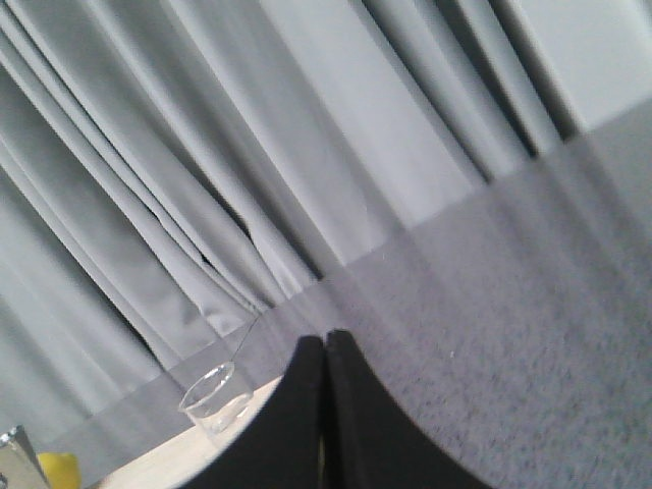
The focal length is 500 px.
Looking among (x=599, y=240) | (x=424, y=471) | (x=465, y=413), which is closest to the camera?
(x=424, y=471)

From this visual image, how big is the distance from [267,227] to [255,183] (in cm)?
7.1

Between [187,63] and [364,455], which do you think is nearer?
[364,455]

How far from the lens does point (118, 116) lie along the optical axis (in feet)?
2.432

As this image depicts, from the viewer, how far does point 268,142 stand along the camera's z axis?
72.1 cm

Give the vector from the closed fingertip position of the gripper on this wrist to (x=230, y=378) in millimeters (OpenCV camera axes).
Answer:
(-71, 71, 239)

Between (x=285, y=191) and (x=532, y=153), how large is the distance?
360 mm

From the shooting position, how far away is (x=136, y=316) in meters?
0.840

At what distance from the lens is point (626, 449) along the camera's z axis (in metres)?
0.205

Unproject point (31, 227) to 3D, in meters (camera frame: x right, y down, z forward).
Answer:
(-0.490, -0.009, 0.826)

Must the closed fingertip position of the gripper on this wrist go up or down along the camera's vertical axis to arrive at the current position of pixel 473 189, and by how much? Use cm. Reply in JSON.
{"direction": "up", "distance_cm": 9.3}

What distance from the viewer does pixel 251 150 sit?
759 mm

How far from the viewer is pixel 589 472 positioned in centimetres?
20.7

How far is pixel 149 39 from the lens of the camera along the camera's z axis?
72.2cm

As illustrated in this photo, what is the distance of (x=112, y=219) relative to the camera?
0.815 m

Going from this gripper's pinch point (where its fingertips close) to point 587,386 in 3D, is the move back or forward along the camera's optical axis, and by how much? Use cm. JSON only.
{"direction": "forward", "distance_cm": 13.3}

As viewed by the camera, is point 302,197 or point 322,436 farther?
point 302,197

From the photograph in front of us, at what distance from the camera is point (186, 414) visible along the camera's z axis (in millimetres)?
352

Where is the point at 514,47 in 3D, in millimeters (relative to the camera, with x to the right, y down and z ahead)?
(250, -251, 679)

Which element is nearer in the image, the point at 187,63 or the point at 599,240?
the point at 599,240

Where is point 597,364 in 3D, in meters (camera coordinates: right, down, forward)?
(0.138, 0.067, 0.259)

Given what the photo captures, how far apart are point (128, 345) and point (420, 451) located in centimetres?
88.2

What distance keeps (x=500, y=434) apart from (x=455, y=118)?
1.715 feet

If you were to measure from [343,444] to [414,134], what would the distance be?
662 millimetres

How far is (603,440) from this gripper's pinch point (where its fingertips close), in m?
0.163

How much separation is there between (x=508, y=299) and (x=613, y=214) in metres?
0.113

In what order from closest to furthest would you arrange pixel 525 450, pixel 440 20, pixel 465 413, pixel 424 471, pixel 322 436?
pixel 424 471 < pixel 322 436 < pixel 525 450 < pixel 465 413 < pixel 440 20
